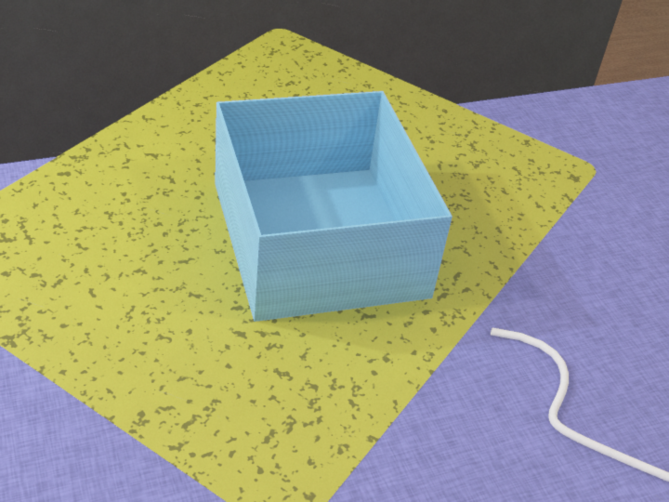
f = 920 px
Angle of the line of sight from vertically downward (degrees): 48
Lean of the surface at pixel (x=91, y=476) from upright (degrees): 90
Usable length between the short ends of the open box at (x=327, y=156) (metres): 0.182
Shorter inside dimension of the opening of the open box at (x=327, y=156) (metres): 0.156
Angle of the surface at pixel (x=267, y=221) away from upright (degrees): 90
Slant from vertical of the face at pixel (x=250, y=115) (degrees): 0
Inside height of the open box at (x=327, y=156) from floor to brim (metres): 0.093
